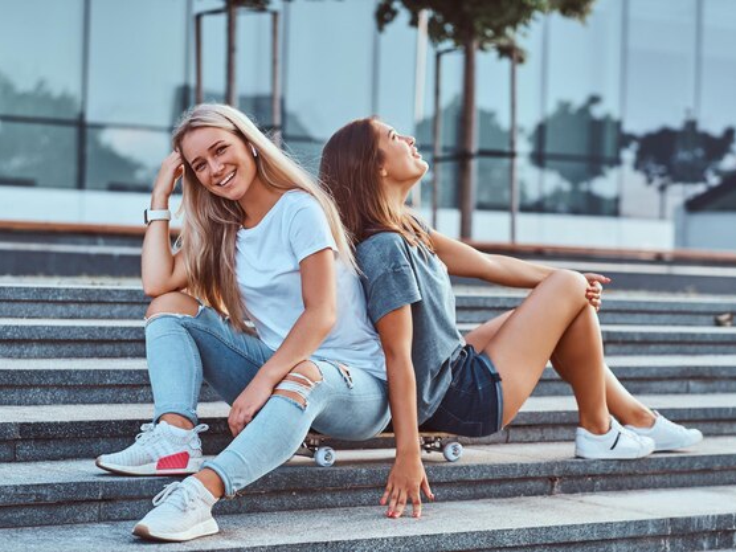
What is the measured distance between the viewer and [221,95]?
15707mm

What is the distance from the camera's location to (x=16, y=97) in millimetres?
15099

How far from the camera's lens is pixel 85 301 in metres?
5.93

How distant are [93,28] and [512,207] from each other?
6.20 m

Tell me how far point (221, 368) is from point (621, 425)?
68.4 inches

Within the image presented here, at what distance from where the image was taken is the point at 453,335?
420 cm

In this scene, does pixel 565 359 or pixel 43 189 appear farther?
pixel 43 189

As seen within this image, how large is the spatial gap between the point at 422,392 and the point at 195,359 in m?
0.75

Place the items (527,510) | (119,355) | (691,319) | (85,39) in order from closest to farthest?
(527,510)
(119,355)
(691,319)
(85,39)

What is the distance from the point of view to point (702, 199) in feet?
64.2

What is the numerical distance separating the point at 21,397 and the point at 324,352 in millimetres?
1435

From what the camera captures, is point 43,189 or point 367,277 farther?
point 43,189

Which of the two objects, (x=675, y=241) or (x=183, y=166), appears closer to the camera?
(x=183, y=166)

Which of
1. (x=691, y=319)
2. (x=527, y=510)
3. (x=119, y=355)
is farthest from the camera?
(x=691, y=319)

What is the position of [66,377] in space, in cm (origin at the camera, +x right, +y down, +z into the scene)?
(-117, 40, 484)

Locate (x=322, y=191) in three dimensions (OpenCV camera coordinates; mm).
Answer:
(-146, -271, 3979)

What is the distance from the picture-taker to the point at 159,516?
3.41 meters

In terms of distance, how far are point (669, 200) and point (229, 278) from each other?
1619 centimetres

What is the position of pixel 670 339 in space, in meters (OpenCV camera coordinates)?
(1.66, 0.35, 6.82)

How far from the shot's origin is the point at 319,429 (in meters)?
3.84

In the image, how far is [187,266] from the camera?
408 cm

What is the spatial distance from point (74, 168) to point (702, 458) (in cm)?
1168

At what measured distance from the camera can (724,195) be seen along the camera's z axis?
19938mm
